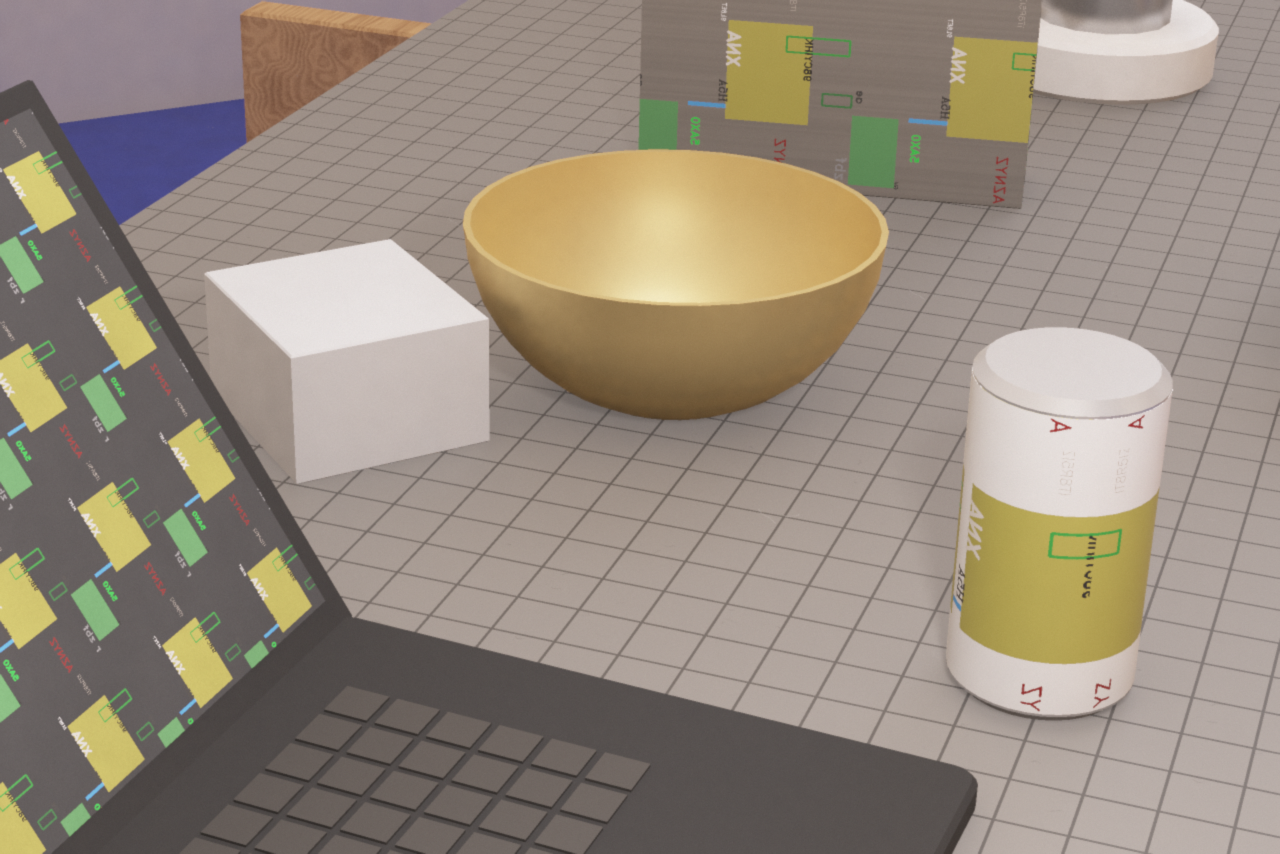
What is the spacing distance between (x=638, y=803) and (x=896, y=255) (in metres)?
0.510

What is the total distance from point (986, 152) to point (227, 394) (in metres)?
0.444

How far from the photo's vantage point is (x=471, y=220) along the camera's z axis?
41.05 inches

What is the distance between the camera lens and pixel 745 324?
0.971 m

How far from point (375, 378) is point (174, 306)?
0.199m

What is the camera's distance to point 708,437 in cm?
102.6

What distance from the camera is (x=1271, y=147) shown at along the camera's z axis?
1.373 m

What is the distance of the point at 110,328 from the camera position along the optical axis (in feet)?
2.677

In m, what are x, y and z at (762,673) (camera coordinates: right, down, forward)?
(0.043, 0.087, 0.859)

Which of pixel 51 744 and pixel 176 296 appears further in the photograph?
pixel 176 296

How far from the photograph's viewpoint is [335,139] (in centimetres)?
135.0

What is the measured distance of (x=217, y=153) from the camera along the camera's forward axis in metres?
3.712

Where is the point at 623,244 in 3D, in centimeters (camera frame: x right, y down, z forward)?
(-0.8, -8.4, 112.5)

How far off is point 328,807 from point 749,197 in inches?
17.76

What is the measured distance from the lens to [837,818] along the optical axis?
0.761 m

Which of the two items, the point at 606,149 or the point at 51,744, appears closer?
the point at 51,744

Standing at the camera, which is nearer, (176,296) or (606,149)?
(176,296)
